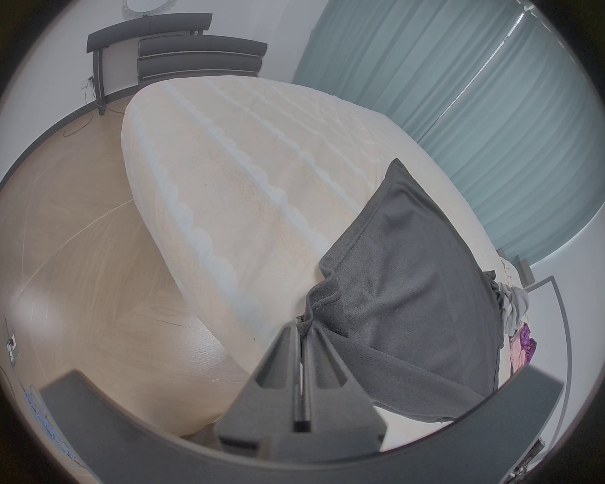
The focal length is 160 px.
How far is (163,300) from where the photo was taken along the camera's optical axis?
14.55 inches

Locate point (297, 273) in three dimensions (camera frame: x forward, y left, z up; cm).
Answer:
(11.9, 0.4, -2.3)

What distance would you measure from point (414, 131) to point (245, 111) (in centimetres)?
157.6

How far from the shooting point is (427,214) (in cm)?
23.7

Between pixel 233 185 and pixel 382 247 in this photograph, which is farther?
pixel 382 247

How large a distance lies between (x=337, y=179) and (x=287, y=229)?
10.9 centimetres

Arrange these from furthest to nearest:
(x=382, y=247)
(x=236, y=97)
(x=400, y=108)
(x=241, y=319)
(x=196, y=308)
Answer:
(x=400, y=108) → (x=236, y=97) → (x=382, y=247) → (x=196, y=308) → (x=241, y=319)

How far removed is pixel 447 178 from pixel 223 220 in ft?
4.14

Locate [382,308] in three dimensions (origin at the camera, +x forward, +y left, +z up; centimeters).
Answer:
(11.9, -6.5, -5.4)

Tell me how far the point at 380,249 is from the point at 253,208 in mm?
124

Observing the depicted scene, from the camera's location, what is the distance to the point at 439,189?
1.512ft

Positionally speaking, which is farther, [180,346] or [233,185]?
[180,346]

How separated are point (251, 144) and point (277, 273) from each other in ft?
0.49

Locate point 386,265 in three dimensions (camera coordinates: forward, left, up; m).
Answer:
(0.142, -0.079, -0.022)

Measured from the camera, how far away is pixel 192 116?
15.4 centimetres

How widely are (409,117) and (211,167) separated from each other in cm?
169.7

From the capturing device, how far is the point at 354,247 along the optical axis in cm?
14.1

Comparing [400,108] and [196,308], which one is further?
[400,108]

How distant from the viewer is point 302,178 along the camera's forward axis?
6.66 inches

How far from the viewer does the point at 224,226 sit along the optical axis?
0.377ft

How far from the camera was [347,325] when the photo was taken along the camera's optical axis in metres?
0.10

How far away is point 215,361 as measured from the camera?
360 millimetres

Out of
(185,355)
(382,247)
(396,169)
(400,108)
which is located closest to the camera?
(382,247)
